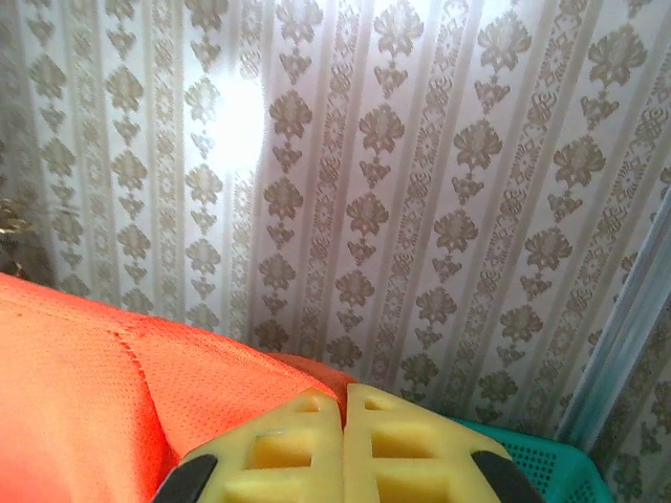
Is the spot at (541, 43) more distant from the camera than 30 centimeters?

yep

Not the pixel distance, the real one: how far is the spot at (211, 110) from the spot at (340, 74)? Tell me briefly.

About 21.4 centimeters, straight-line.

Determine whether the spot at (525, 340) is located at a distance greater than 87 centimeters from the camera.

nope

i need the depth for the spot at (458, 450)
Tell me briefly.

6.4 centimeters, roughly.

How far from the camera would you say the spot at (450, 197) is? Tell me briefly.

62.4 centimeters from the camera.

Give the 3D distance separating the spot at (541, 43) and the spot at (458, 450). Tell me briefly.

About 60.7 centimeters, straight-line.

